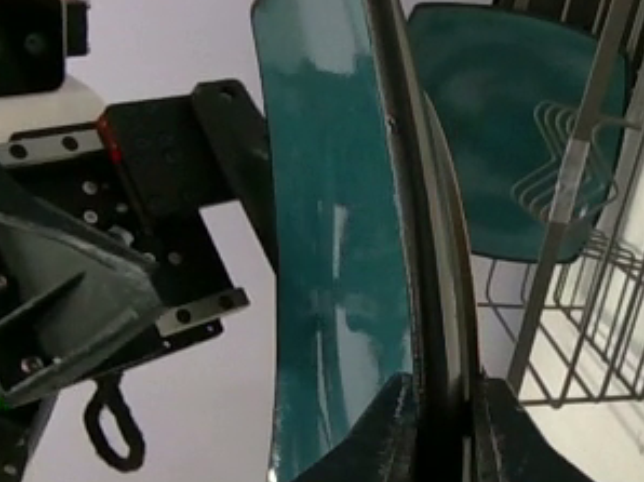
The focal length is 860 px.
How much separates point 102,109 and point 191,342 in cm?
10.3

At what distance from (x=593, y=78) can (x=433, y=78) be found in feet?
0.692

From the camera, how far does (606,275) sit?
2.080 ft

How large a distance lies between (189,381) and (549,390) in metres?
0.355

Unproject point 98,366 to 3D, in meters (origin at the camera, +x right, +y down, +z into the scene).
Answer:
(-0.071, 0.041, 0.286)

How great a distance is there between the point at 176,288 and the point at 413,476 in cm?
24.3

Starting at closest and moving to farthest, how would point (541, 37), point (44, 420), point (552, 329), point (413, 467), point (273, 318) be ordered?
point (413, 467) → point (44, 420) → point (541, 37) → point (552, 329) → point (273, 318)

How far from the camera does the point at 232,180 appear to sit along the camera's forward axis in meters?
0.353

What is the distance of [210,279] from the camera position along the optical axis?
357 millimetres

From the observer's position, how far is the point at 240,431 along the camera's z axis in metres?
0.870

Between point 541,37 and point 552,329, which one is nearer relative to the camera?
point 541,37

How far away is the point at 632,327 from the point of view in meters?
0.572

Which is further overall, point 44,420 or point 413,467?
point 44,420

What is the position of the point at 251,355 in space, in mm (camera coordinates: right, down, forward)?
(-67, 113, 852)

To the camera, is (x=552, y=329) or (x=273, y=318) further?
(x=273, y=318)

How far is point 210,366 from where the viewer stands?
85.2cm

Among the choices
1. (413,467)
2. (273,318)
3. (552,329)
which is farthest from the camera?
(273,318)

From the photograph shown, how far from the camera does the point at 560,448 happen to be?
663 millimetres

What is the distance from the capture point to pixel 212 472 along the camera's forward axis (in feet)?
2.878

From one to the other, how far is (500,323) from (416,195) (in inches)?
27.73

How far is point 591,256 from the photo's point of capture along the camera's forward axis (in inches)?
25.52

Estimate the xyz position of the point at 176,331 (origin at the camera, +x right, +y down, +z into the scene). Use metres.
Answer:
(-0.054, 0.034, 0.331)

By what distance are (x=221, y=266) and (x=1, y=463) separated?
0.540 ft
